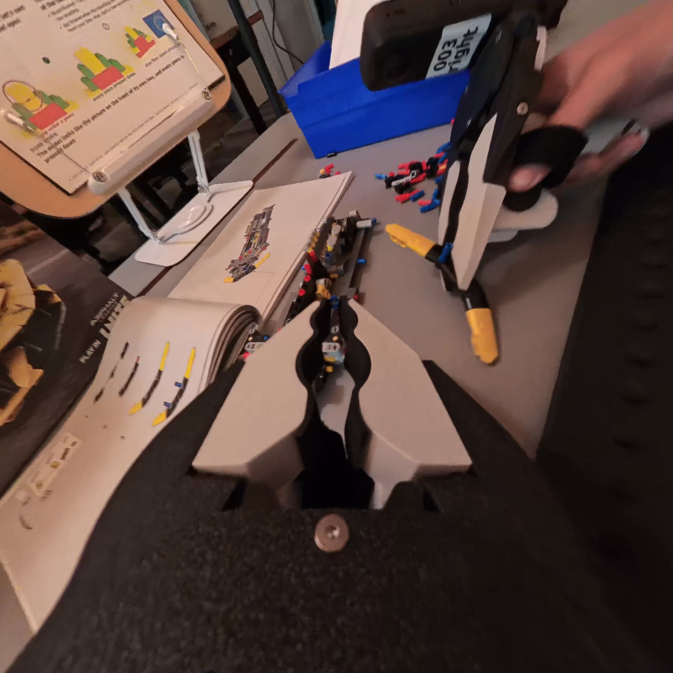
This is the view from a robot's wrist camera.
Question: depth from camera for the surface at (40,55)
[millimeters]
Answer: That's 314 millimeters.

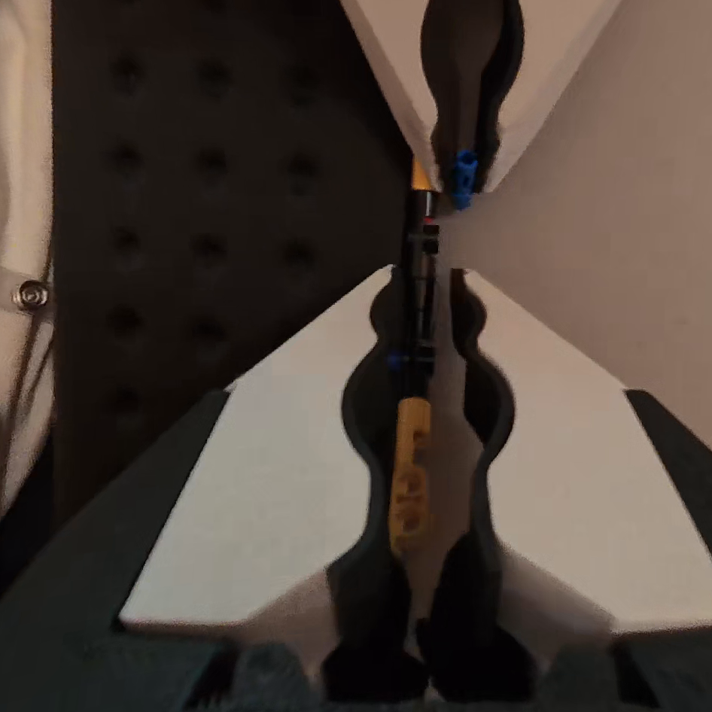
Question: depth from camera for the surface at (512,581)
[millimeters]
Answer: That's 68 millimeters.

